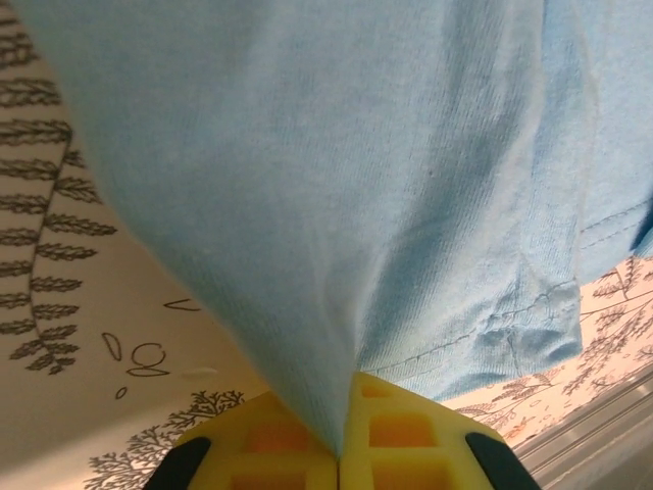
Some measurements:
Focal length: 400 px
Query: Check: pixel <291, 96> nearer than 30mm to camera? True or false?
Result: false
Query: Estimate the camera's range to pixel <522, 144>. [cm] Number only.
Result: 8.1
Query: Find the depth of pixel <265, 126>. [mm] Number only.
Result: 61
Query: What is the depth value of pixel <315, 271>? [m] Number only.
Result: 0.076
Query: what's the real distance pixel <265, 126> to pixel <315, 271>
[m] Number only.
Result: 0.028
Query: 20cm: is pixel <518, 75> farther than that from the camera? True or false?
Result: false
